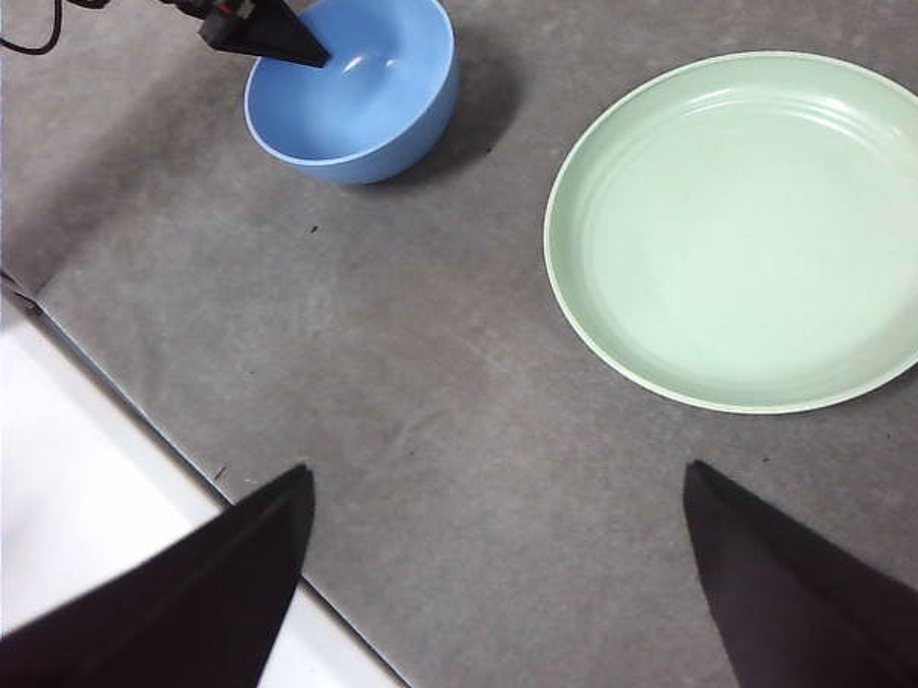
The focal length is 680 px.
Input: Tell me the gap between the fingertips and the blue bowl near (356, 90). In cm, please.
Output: 40.3 cm
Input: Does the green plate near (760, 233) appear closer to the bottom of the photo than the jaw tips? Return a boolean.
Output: False
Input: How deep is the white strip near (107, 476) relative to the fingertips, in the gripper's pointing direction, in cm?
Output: 24.0 cm
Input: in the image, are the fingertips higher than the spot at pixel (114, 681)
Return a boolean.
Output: True
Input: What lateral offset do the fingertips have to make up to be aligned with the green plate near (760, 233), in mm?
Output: Right: 134 mm
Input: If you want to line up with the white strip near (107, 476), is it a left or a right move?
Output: Left
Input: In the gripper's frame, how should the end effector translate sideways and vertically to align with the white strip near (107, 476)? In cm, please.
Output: Left: 23.0 cm; down: 15.9 cm
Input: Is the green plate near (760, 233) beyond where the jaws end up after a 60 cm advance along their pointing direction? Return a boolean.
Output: False
